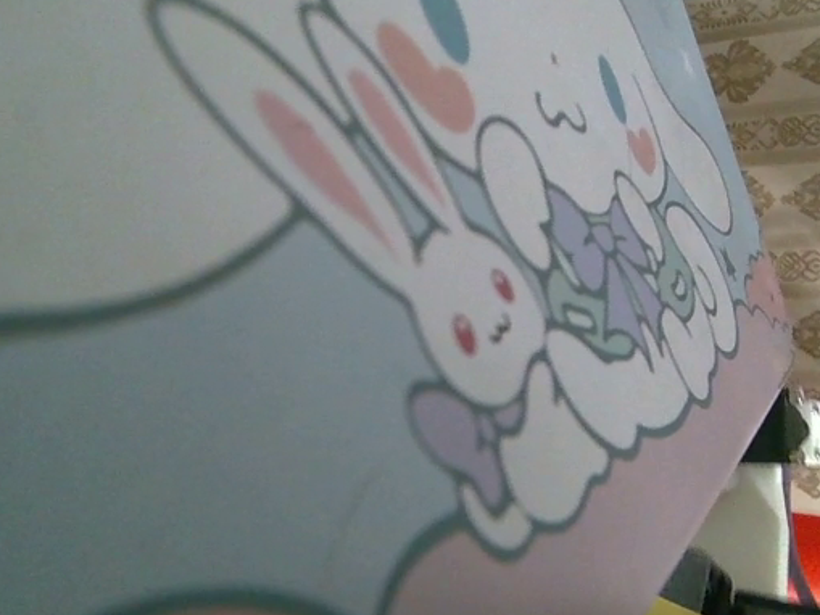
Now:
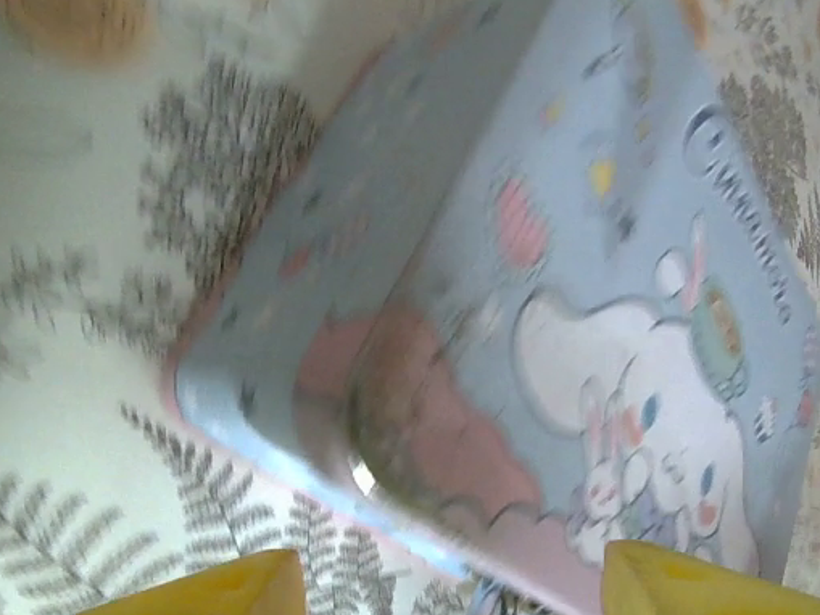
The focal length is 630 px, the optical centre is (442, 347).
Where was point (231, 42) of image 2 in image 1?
out of view
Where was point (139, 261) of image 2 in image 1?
out of view
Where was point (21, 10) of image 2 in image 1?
out of view
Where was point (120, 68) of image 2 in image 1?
out of view
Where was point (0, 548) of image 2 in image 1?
out of view
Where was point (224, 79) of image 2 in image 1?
out of view
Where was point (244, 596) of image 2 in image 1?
on the gripper
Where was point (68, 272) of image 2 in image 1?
out of view
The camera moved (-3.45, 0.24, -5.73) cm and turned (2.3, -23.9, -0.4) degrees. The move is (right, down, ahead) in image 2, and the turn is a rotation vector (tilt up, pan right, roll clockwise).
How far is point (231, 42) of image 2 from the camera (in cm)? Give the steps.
In image 1: out of view, so can't triangulate
Depth ≈ 14.7 cm
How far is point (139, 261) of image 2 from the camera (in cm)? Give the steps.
In image 1: out of view, so can't triangulate
Depth ≈ 13.3 cm
